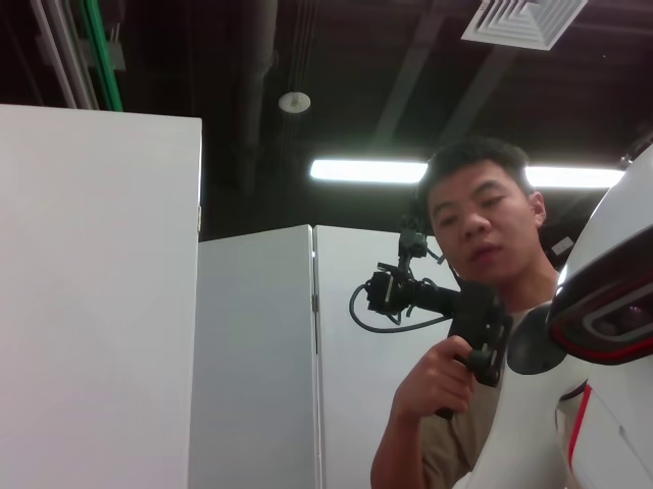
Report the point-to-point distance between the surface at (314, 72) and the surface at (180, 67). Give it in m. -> 0.85
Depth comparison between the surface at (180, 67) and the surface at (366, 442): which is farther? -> surface at (180, 67)
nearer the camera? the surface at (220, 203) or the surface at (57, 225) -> surface at (57, 225)
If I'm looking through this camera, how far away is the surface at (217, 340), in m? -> 1.60
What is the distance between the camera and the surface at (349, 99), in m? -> 4.34
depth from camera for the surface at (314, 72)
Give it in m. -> 4.01
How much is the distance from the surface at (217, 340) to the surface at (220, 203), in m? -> 4.43
